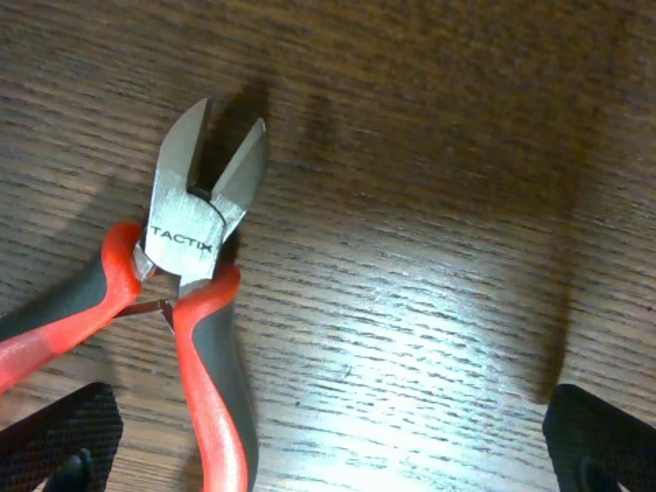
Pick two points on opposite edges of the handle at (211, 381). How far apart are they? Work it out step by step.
Real size: about 1.2 cm
Opposite edges: (184, 384), (242, 378)
Size in pixels = sqrt((242 - 184)^2 + (384 - 378)^2) = 58 px
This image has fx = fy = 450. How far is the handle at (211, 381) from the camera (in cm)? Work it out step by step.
Distance from the camera = focal length * real size / size in pixels = 450 * 1.2 / 58 = 9.3 cm
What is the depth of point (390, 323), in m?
0.093
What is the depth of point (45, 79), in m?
0.073
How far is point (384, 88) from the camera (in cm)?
7.3
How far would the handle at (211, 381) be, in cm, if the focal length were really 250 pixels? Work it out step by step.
Distance from the camera = focal length * real size / size in pixels = 250 * 1.2 / 58 = 5.2 cm
